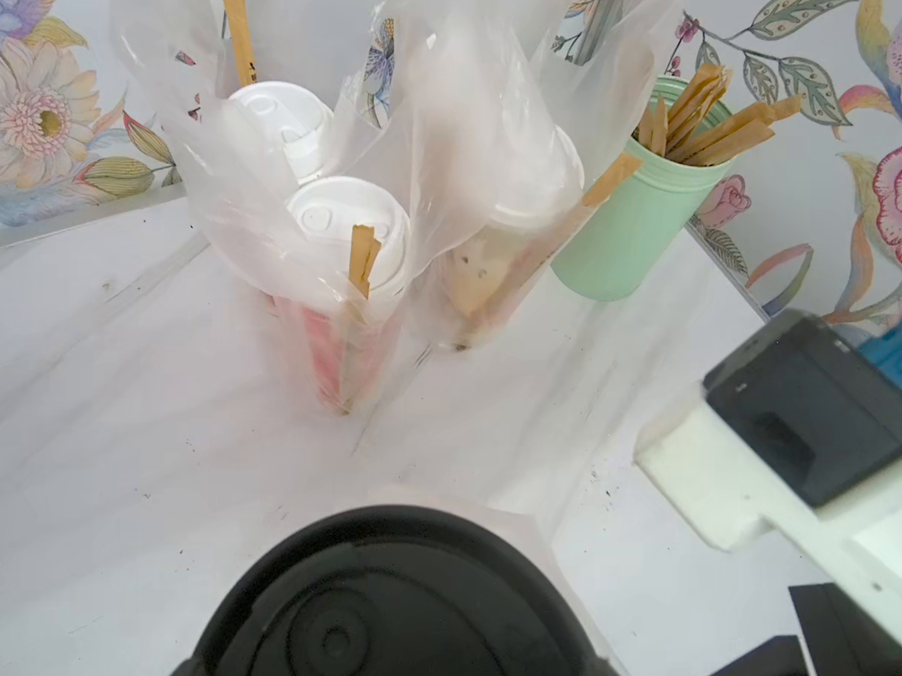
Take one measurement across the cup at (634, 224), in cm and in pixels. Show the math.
True size ≈ 14.2 cm
Opposite edges: (589, 297), (673, 162)
Apparent size = sqrt((673 - 589)^2 + (297 - 162)^2) = 159 px
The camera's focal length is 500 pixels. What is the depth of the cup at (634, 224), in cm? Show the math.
Distance = focal length * true size / apparent size = 500 * 14.2 / 159 = 44.7 cm
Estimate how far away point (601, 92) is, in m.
0.301
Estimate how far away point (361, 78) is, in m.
0.306
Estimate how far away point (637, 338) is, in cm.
50.2
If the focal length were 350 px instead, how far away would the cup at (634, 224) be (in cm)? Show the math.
Distance = focal length * true size / apparent size = 350 * 14.2 / 159 = 31.3 cm
